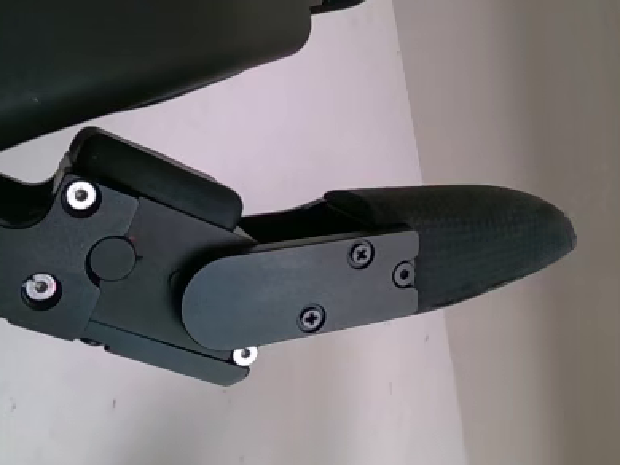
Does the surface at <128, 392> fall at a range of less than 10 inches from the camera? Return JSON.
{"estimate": true}
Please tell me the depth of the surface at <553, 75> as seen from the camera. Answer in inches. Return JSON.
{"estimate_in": 15.1}
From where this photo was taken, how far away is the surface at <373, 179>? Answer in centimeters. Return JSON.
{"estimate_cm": 34.9}
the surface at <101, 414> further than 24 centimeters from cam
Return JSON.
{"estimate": false}
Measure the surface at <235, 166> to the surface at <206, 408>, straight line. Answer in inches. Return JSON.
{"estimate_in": 3.5}
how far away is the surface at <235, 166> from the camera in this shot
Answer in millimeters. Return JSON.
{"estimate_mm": 237}
